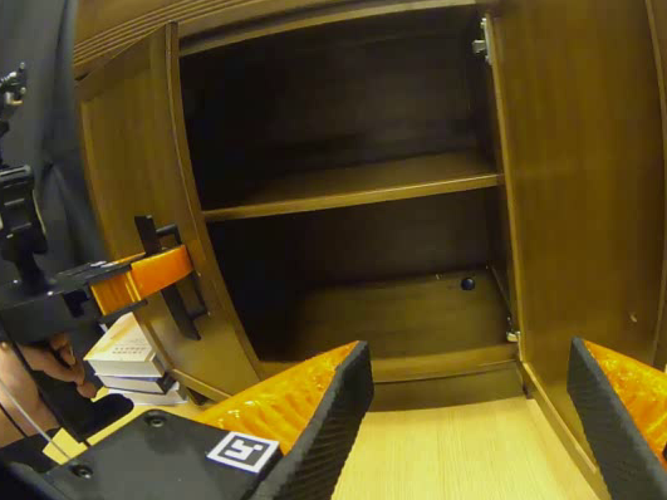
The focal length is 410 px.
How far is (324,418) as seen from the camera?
0.108m

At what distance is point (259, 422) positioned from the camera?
106mm

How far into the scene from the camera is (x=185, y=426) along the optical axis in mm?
91

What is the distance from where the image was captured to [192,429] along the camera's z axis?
0.091 meters

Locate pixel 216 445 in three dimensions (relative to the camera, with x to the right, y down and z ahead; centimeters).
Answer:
(-3.2, 5.3, 8.4)

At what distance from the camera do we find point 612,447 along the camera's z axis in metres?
0.080

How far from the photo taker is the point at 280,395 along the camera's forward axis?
0.121 metres

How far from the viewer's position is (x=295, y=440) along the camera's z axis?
97mm

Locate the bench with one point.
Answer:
(454, 471)

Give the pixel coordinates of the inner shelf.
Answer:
(354,189)

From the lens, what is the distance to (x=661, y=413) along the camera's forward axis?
0.074 metres
